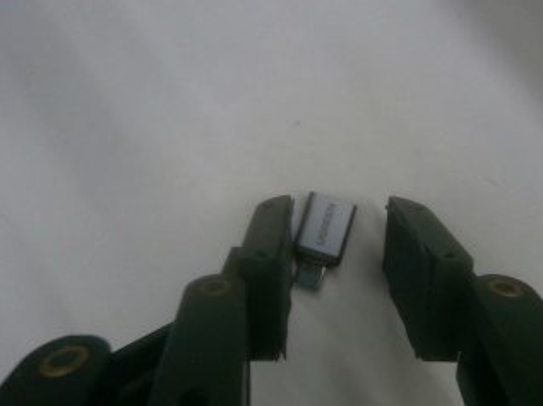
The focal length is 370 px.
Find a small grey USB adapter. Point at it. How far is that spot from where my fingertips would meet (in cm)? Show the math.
Where the fingertips would meet: at (335, 222), depth: about 11.2 cm
Small grey USB adapter: at (326, 226), depth: about 9.4 cm
Forward = object depth - fingertip depth = 9.4 - 11.2 = -1.8 cm
Right of the fingertips: about -0.4 cm
Down from the fingertips: about 0.0 cm
Straight-line distance = sqrt(forward^2 + right^2 + down^2) = sqrt((-1.8)^2 + (-0.4)^2 + 0.0^2) = 1.8 cm
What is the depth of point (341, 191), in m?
0.117
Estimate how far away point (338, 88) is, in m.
0.123
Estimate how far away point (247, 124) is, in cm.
12.1
